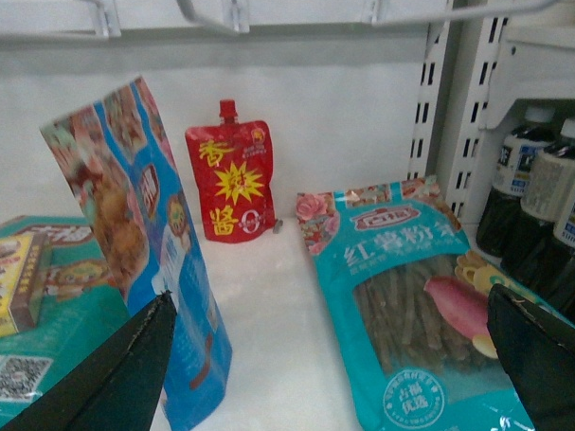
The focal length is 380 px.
how far away is the red pouch at (231, 182) from the camera in this shot
Reply in plain English. 18.4 inches or so.
how far between the teal noodle packet at (409, 319) and the upright blue packet at (145, 234)
Reply in plain English. About 8.8 inches.
Is the camera closer to the white shelf at (278, 348) than to the upright blue packet at (145, 234)? no
In three-dimensional space, how far apart are the white shelf at (278, 348) and the green box at (30, 301)? Reply in plain English. Around 8.1 inches, point to point.
which of the teal noodle packet at (409, 319) and pixel (45, 212) does the camera see from farther away
Reply in plain English. Pixel (45, 212).
How far away from the viewer does pixel (433, 95) sit? Reply in plain English. The depth is 19.6 inches.
Please determine how far apart pixel (541, 245) and the red pouch at (231, 182) are. Reply in plain English. They're about 14.8 inches apart.
depth from camera for the green box at (30, 301)
Reply in plain English. 12.0 inches.
